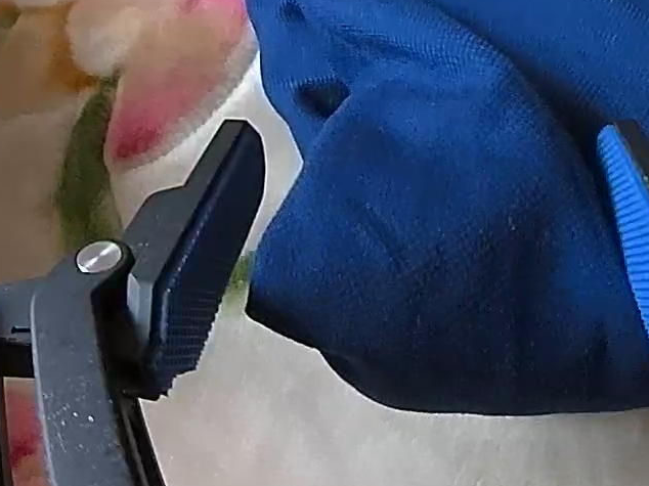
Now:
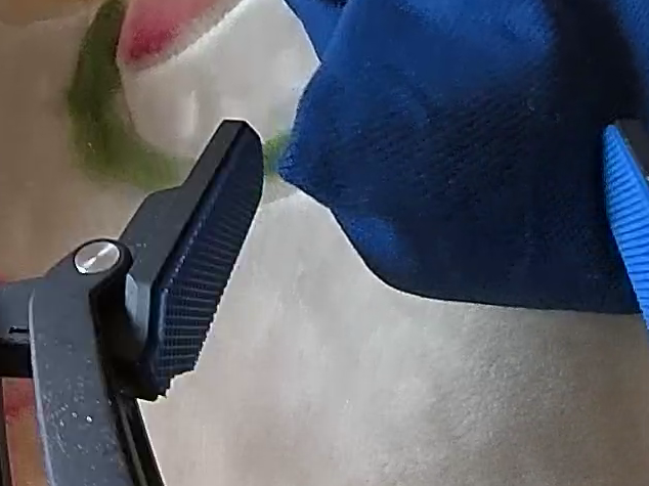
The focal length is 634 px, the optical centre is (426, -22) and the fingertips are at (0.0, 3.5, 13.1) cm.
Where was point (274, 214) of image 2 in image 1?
[258, 331]
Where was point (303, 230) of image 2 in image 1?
[288, 347]
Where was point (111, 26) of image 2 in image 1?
[97, 123]
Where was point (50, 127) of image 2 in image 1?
[39, 229]
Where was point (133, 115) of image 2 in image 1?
[121, 220]
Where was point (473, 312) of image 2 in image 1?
[460, 425]
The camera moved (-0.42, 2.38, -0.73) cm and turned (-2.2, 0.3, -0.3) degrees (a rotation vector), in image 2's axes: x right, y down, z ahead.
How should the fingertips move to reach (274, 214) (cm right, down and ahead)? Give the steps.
Match in image 1: (258, 331)
Lens distortion: too large to triangulate
Estimated depth ≈ 15.1 cm
Right of the camera ≈ -3.9 cm
Down from the camera ≈ 6.0 cm
From the fingertips = (right, down, depth) − fingertips = (-3.9, 6.0, 15.1) − (0.0, 3.5, 13.1) = (-3.9, 2.5, 2.0) cm
Is that point where the fingertips would close? no
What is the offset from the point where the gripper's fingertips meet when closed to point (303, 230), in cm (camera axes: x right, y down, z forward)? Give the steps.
Match in image 1: (288, 347)
Lens distortion: too large to triangulate
Estimated depth ≈ 14.9 cm
Right of the camera ≈ -3.1 cm
Down from the camera ≈ 6.4 cm
From the fingertips = (right, down, depth) − fingertips = (-3.1, 6.4, 14.9) − (0.0, 3.5, 13.1) = (-3.1, 2.9, 1.8) cm
Is that point where the fingertips would close? no
